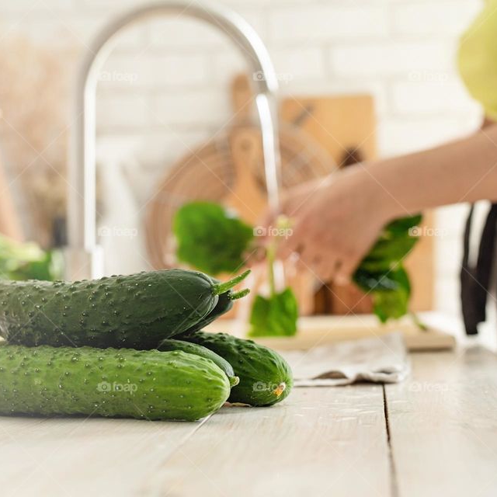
Operator: What is the depth value of the small cucumber at (78, 383)?
Robot: 0.578 m
Operator: which is deeper the stack of cucumber at (110, 350) or the folded cloth
Robot: The folded cloth
